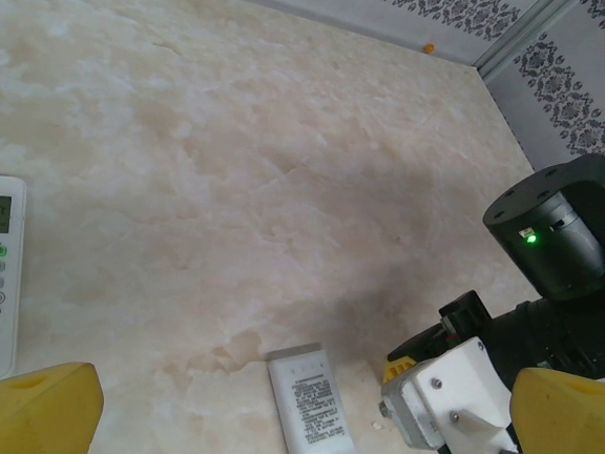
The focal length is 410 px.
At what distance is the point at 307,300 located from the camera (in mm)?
356

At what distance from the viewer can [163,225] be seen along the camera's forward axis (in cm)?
32.5

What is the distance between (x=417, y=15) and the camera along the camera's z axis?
0.69 m

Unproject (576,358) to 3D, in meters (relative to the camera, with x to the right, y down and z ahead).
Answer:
(0.149, 0.072, 0.220)

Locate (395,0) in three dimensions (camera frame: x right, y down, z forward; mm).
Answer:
(146, -354, 649)

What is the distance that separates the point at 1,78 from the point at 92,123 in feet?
0.23

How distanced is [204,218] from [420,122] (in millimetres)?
378

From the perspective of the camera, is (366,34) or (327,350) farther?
(366,34)

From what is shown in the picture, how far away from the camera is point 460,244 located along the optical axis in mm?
500

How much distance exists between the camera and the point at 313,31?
0.57 meters

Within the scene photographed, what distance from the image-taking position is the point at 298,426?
28.2cm

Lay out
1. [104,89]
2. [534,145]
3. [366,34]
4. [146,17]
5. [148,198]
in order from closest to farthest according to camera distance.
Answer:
[148,198]
[104,89]
[146,17]
[366,34]
[534,145]

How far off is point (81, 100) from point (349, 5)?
0.45 metres

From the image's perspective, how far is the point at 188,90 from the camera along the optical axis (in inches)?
15.96

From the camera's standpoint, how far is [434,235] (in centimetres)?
48.3

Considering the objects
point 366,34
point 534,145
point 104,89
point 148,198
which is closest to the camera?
point 148,198

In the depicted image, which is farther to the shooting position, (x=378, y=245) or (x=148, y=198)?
(x=378, y=245)

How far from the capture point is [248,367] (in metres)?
0.30

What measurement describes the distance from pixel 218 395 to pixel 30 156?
22.0 centimetres

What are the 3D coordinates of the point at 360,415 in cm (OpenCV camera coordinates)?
(4.7, 15.2, 32.8)

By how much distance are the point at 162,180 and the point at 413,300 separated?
266mm

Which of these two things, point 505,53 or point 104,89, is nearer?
point 104,89

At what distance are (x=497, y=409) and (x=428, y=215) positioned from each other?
287mm
